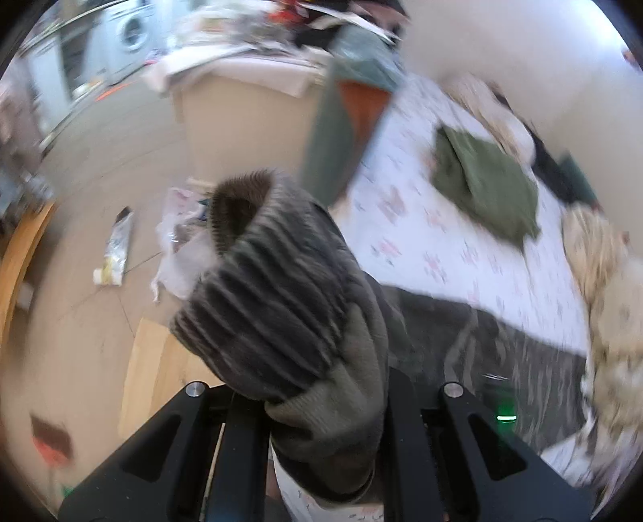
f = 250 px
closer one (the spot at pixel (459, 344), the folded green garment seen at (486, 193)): The spot at pixel (459, 344).
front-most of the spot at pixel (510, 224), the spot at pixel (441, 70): The spot at pixel (510, 224).
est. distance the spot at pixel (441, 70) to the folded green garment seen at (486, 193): 44 inches.
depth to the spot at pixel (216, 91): 17 inches.
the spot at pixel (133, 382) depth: 17 inches.
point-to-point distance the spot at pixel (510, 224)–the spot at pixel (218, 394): 22 inches.
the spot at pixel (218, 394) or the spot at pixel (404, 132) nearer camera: The spot at pixel (218, 394).
